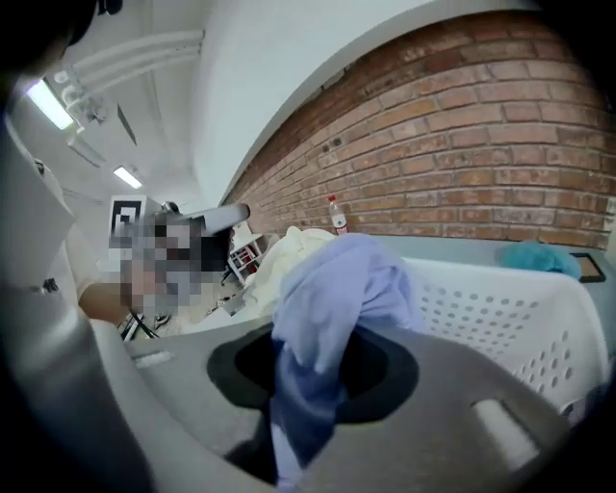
**How far away does the spot at (195, 176) sit from the point where this was shot? Reply in plain English.**
2.798 metres from the camera.

**Is the spot at (428, 232) at a shallower depth than the spot at (279, 157)? Reply YES or NO.**
YES

**Say the depth of the spot at (306, 107). Reply in plain English.**
Looks like 0.526 metres.

**Of the spot at (376, 157) and the spot at (259, 232), which has the smaller depth? Reply in plain English.**
The spot at (376, 157) is in front.

